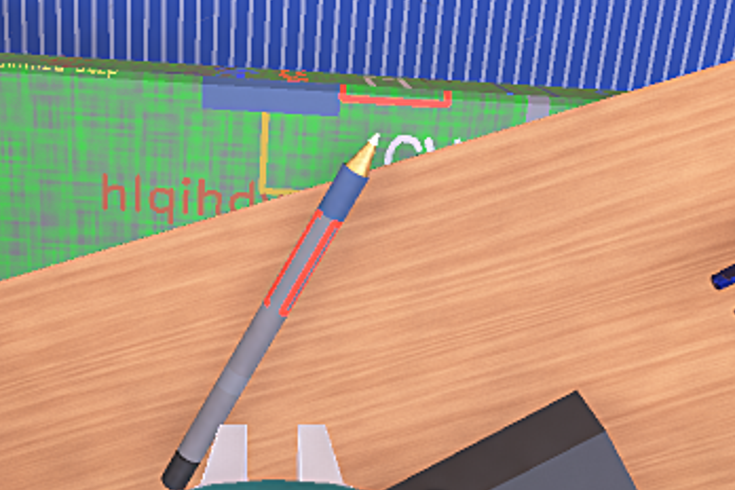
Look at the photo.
To face the spot at pixel (72,241) head-on, the hand should translate 6 cm to the left and 1 cm up.
From the lens, the pen at (271,315) is about 27 cm away.
Distance from the claw tips to the spot at pixel (279,112) is estimated at 11 cm.
The image puts the spot at pixel (72,241) at a depth of 27 cm.
